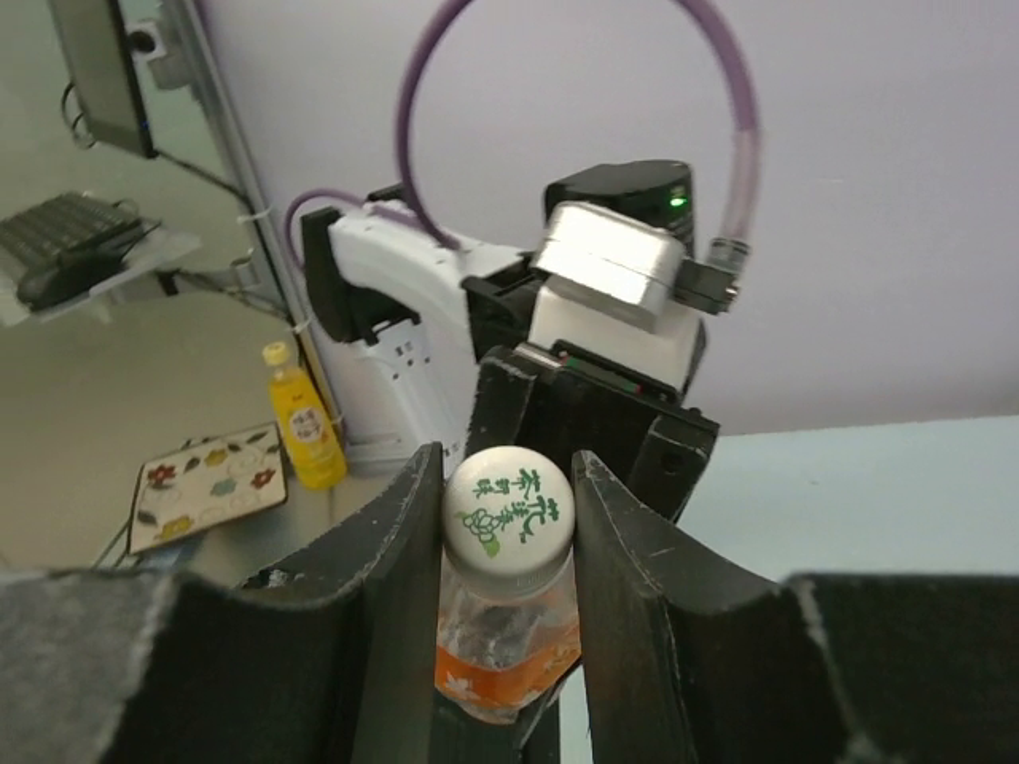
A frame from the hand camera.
Question: To move the cap at (277, 354) farther from the frame's centre, would a left or right pan of the camera help?
Answer: right

Question: In a horizontally flipped print of this photo, which half, left or right, should you tell a friend to check for the cap at (277, 354)?
Answer: right

